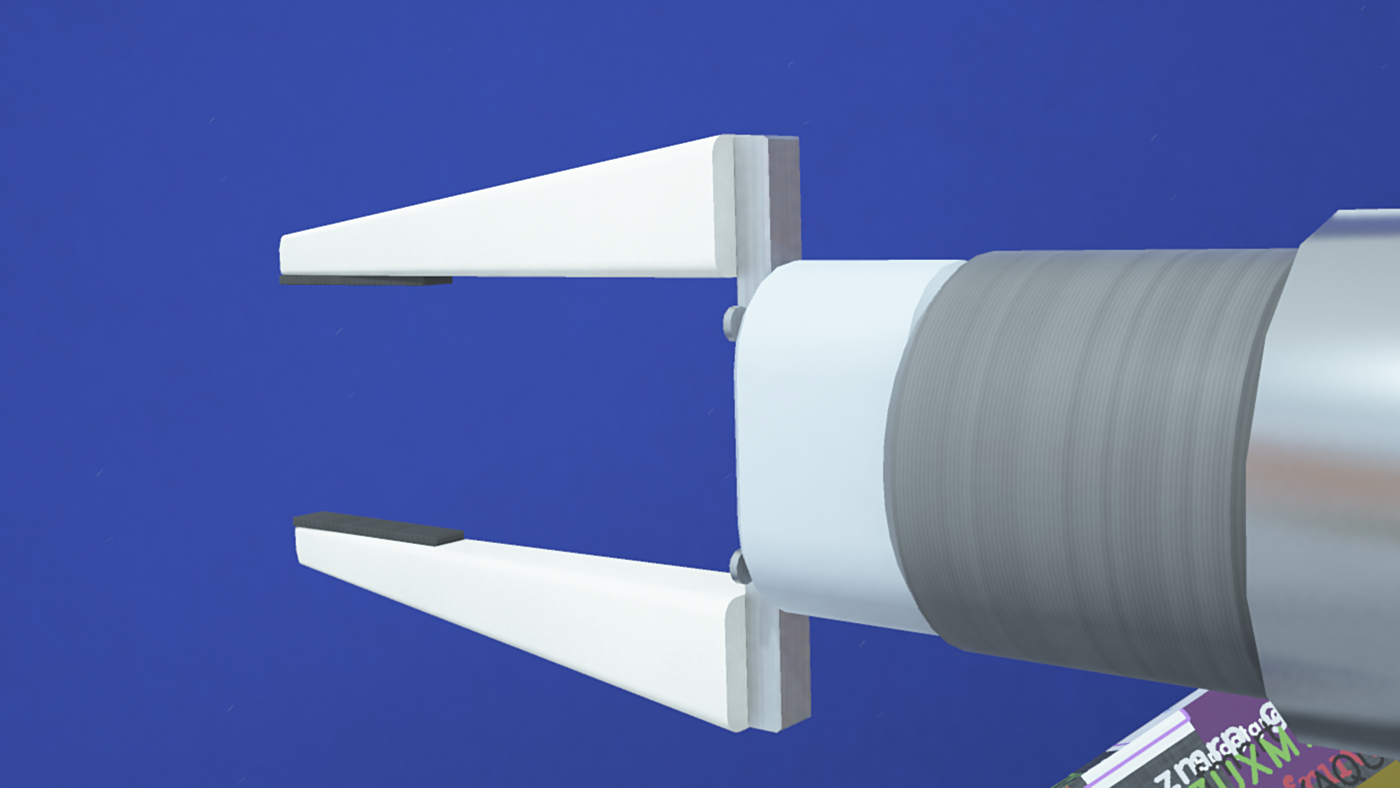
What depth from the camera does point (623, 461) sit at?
4.226 ft

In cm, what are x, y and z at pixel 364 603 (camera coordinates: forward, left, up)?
(126.3, 25.8, -16.1)

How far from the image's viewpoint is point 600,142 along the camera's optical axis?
1.353 metres

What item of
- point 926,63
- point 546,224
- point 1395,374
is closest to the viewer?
point 1395,374

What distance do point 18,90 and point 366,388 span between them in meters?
0.398

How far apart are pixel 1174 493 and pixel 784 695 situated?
8.2cm

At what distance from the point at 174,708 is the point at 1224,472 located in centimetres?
118.8

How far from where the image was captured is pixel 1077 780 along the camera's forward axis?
2.015 feet

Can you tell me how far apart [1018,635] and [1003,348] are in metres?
0.035

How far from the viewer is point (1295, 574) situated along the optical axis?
16.4cm

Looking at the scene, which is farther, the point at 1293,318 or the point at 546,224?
the point at 546,224

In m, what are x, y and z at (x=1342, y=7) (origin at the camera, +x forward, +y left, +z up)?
(1.376, -0.539, 0.324)

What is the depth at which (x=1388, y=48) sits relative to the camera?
136.7cm

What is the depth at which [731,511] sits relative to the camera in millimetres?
1278

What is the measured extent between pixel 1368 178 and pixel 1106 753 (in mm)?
865

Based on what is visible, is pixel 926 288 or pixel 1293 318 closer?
pixel 1293 318

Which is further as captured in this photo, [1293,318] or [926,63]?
[926,63]

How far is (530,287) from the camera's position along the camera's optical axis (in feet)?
4.342

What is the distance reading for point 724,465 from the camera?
1286 mm

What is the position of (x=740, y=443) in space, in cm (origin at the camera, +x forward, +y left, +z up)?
(22.3, -0.6, -0.7)

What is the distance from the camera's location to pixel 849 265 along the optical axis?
22.3 cm

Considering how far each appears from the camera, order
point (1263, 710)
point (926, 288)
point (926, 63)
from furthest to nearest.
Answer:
point (926, 63), point (1263, 710), point (926, 288)

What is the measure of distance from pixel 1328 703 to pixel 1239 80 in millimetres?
1285
